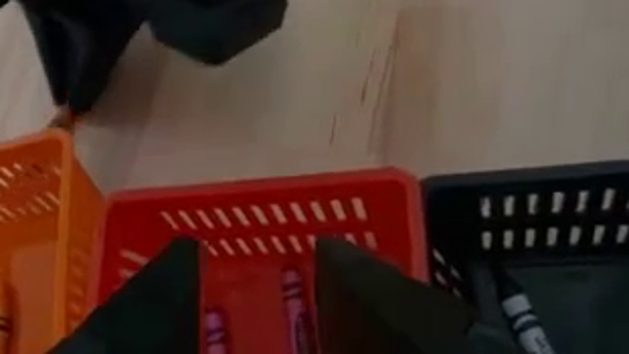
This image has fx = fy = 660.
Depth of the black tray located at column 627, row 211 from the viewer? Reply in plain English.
The camera is 0.221 metres from the black tray located at column 627, row 211.

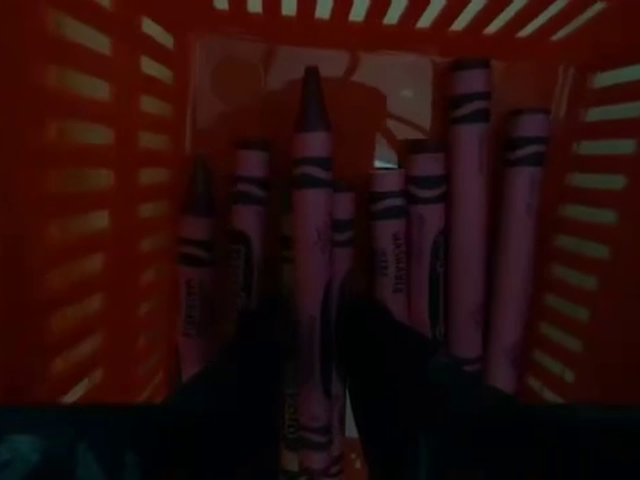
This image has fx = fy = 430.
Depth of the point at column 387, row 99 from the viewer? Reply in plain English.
The camera is 0.120 metres from the point at column 387, row 99.

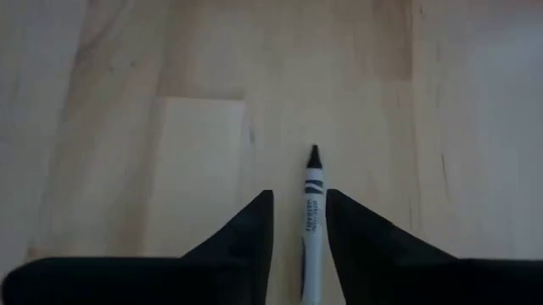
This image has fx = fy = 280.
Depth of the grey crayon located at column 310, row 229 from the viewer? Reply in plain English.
The camera is 0.114 metres from the grey crayon located at column 310, row 229.

